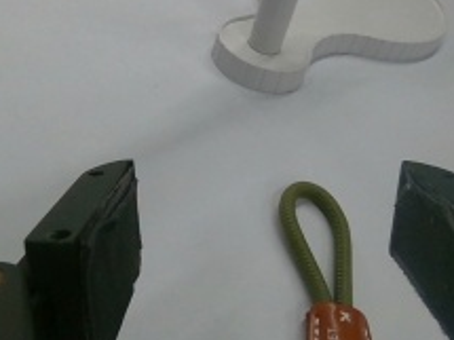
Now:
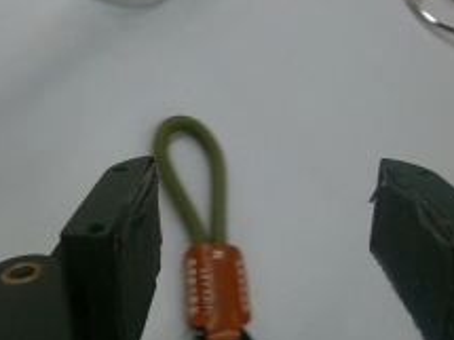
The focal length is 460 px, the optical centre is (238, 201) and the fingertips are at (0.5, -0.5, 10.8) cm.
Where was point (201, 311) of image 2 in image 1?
out of view
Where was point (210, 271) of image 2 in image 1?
[336, 332]
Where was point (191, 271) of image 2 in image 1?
[315, 330]
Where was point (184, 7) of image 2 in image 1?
[313, 98]
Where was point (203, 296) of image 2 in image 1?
out of view
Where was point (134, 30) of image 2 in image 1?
[265, 111]
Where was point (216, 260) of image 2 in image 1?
[343, 322]
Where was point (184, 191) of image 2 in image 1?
[308, 251]
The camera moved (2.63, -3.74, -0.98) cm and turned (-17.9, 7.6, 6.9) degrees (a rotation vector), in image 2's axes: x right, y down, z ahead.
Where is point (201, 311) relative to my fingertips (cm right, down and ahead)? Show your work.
Same point in image 1: out of view, so can't triangulate
Depth ≈ 17.8 cm
Right of the camera = (x - centre x) · depth / focal length = (201 - 238) · 17.8 / 460 = -1.4 cm
Down from the camera = (y - centre y) · depth / focal length = (311 - 201) · 17.8 / 460 = 4.3 cm
Offset = (right, down, depth) - fingertips = (-1.4, 4.3, 17.8) - (0.5, -0.5, 10.8) = (-1.9, 4.8, 7.0) cm
If I closed now, would that point be between the fingertips? no
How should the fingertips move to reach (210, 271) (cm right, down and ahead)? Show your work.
Same point in image 1: (336, 332)
Lens distortion: small
With the camera's turn undone = (336, 332) rotated by (17.9, -7.6, -6.9) degrees = (277, 176)
Disparity in y = 176 - 271 = -95 px
Pixels from centre = 176 - 201 = -25 px
Depth = (focal length · move down - pixels from centre · move ahead) / disparity = (460 · (-3.74) - (-25) · (-0.98)) / (-95) = (-1720.4 - 24.5) / (-95) = -1744.9 / (-95) = 18.4 cm
Right of the camera = (x - centre x) · depth / focal length = (210 - 238) · 18.4 / 460 = -1.1 cm
Down from the camera = (y - centre y) · depth / focal length = (271 - 201) · 18.4 / 460 = 2.8 cm
Offset = (right, down, depth) - fingertips = (-1.1, 2.8, 18.4) - (0.5, -0.5, 10.8) = (-1.6, 3.3, 7.6) cm
If I closed now, would that point be between the fingertips? no
